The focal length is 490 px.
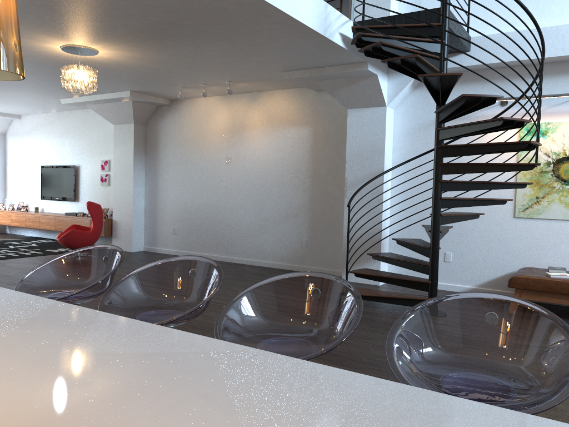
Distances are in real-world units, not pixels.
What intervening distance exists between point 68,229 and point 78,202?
6.75 ft

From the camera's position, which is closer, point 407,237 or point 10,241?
point 407,237

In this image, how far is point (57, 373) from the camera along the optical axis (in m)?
1.23

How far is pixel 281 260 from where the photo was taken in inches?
326

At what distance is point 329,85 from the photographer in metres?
7.05

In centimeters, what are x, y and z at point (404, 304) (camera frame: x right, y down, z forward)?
(134, 102, 552)

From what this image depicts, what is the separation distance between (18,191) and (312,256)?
854 cm

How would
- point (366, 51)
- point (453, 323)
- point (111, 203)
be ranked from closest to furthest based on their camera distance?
point (453, 323), point (366, 51), point (111, 203)

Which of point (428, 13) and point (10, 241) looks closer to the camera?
point (428, 13)

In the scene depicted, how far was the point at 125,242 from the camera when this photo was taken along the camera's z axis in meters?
9.92

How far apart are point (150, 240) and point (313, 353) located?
8.90 m

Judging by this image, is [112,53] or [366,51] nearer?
[366,51]

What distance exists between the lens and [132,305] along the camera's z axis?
2.18 meters

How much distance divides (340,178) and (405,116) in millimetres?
1344

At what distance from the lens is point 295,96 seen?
8.06 metres

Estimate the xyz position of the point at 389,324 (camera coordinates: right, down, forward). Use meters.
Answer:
(1.06, 1.13, 4.98)

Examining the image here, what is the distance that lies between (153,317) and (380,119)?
5.56 metres

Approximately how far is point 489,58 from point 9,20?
6143 mm

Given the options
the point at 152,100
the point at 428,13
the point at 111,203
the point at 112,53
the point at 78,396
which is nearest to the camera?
the point at 78,396

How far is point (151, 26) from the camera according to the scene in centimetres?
515

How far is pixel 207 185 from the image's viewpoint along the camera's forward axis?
912cm

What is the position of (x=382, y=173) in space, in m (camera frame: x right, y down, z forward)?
(1.24, -0.51, 6.26)

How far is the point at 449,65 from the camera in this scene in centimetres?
646
